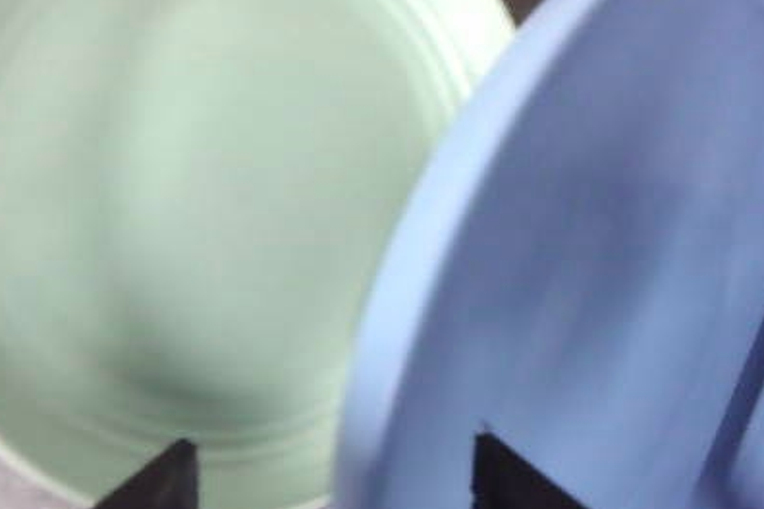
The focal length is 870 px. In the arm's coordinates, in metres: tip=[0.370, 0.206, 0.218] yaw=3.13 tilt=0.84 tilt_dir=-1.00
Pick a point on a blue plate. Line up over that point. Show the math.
Blue plate: at (658, 241)
Spot straight below the gripper: (392, 472)
Gap right in the image ≈ 0.031 m
Gap up in the image ≈ 0.052 m
Image right, in the arm's axes = (cos(yaw), sin(yaw)) = (cos(3.13), sin(3.13)) = (-1.000, 0.012)
Image up, in the arm's axes = (-sin(yaw), cos(yaw)) = (-0.012, -1.000)
Move = gap right × image right + gap up × image up = 0.031 × (-1.000, 0.012) + 0.052 × (-0.012, -1.000) = (-0.032, -0.052) m
Target = tip + move = (0.370, 0.206) + (-0.032, -0.052) = (0.338, 0.154) m
Distance to move = √((-0.032)² + (-0.052)²) = 0.061 m
Already lined up (within 0.02 m)? 0.061 ≥ 0.02, so no
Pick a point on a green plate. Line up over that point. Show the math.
Green plate: at (174, 101)
Spot straight below the gripper: (392, 472)
Gap right in the image ≈ -0.105 m
Gap up in the image ≈ 0.118 m
Image right, in the arm's axes = (cos(yaw), sin(yaw)) = (cos(3.13), sin(3.13)) = (-1.000, 0.012)
Image up, in the arm's axes = (-sin(yaw), cos(yaw)) = (-0.012, -1.000)
Move = gap right × image right + gap up × image up = -0.105 × (-1.000, 0.012) + 0.118 × (-0.012, -1.000) = (0.104, -0.119) m
Target = tip + move = (0.370, 0.206) + (0.104, -0.119) = (0.474, 0.087) m
Distance to move = √(0.104² + (-0.119)²) = 0.158 m
Already lined up (within 0.02 m)? 0.158 ≥ 0.02, so no
